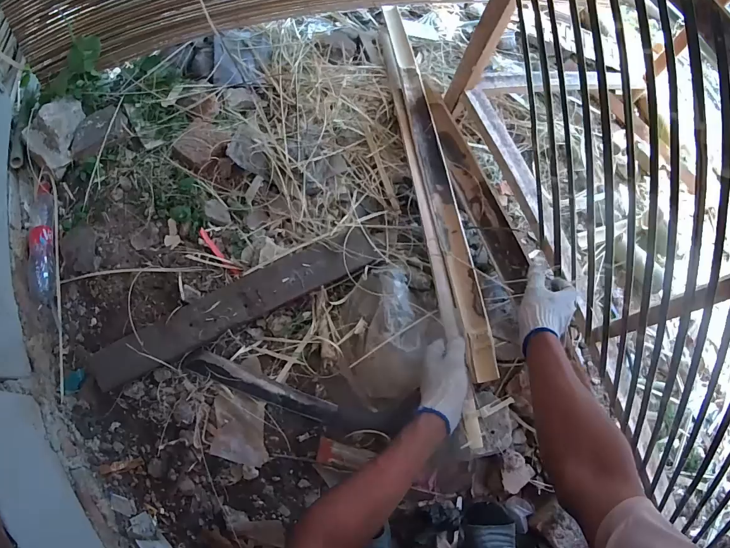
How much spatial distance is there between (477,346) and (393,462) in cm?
25.9

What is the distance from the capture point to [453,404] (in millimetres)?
474

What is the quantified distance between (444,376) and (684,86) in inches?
66.61

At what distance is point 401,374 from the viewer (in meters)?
0.592

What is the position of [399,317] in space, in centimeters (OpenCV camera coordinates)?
(5.3, 6.7, 60.8)

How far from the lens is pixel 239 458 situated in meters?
0.537

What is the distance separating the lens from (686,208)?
916mm

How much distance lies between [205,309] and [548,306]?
1.676ft

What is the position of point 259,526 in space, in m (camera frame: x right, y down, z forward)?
(-0.182, 0.386, 0.495)

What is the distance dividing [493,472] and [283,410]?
0.371 m

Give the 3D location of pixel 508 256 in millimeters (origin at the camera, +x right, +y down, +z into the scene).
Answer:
(271, -33, 700)

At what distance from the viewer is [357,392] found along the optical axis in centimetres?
60.4

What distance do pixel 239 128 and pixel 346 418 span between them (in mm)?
545

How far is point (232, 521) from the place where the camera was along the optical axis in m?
0.482

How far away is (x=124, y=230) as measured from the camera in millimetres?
606

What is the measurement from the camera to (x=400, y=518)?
542 mm

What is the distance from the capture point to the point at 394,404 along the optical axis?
0.581 metres

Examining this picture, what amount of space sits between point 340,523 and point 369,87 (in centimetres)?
80.3
